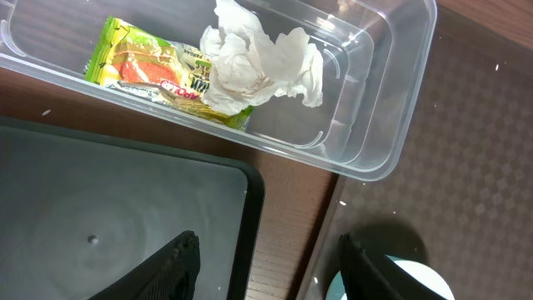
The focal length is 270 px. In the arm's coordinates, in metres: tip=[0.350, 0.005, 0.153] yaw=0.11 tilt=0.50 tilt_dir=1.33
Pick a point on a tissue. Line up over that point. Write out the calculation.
Tissue: pixel (263, 69)
Spot straight below the gripper: (235, 188)
Offset right in the picture ≈ 0.014 m
Offset up in the picture ≈ 0.093 m
Picture right, in the arm's axes = (cos(yaw), sin(yaw)) = (cos(0.11), sin(0.11)) = (0.994, 0.110)
Picture up, in the arm's axes = (-sin(yaw), cos(yaw)) = (-0.110, 0.994)
Move = offset right * picture right + offset up * picture up = 0.014 * (0.994, 0.110) + 0.093 * (-0.110, 0.994) = (0.004, 0.094) m
New position = tip + move = (0.350, 0.005) + (0.004, 0.094) = (0.354, 0.099) m
Distance to move = sqrt(0.004^2 + 0.094^2) = 0.094 m
Lined up already (within 0.02 m)? 0.094 >= 0.02, so no
